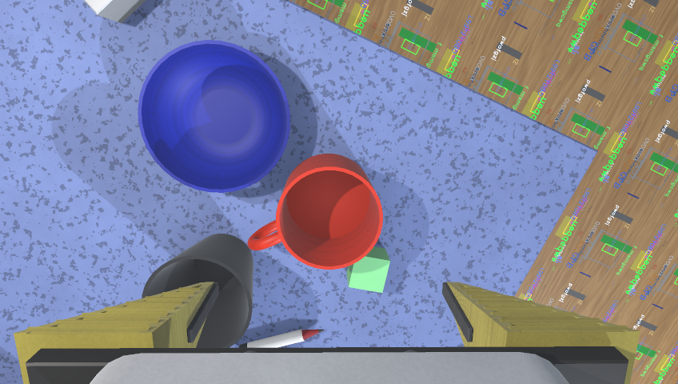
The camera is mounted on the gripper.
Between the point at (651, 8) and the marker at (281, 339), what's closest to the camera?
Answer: The marker at (281, 339)
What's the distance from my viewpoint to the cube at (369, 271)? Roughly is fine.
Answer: 42 cm
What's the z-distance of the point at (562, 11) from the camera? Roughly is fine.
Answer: 120 cm
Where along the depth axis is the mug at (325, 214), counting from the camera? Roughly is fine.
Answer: 44 cm
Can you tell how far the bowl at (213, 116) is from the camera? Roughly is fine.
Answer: 41 cm
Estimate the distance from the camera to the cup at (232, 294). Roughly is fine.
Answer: 44 cm
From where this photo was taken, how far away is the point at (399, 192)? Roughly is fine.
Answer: 44 cm
